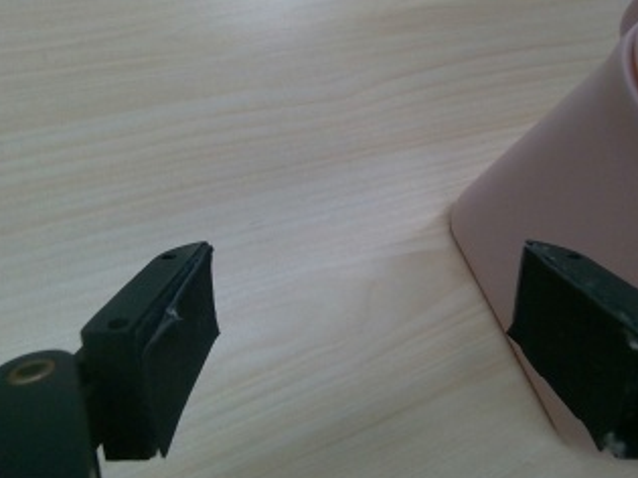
Prompt: distance from pixel [106, 179] to pixel [104, 90], in centimeters?
Response: Pixel [106, 179] and pixel [104, 90] are 5.1 cm apart.

Prompt: distance from pixel [290, 173] to pixel [323, 223], in centimeters?
Response: Pixel [290, 173] and pixel [323, 223] are 3.3 cm apart.

Prompt: distance from pixel [306, 410] to pixel [231, 385], in centimeters?
Response: Pixel [306, 410] and pixel [231, 385] are 3.6 cm apart.

Prompt: How do pixel [290, 173] and pixel [306, 410] compare, which is closer to the camera?
Response: Comparing how far pixel [290, 173] and pixel [306, 410] are from the camera, the nearer is pixel [306, 410].

Prompt: ok so pixel [219, 110] and pixel [231, 385], which one is further away from the camera in this shot
Response: Of the two, pixel [219, 110] and pixel [231, 385], the farther is pixel [219, 110].

Prompt: does pixel [323, 223] exceed 9.8 cm in distance from the camera
Answer yes or no.
Response: yes

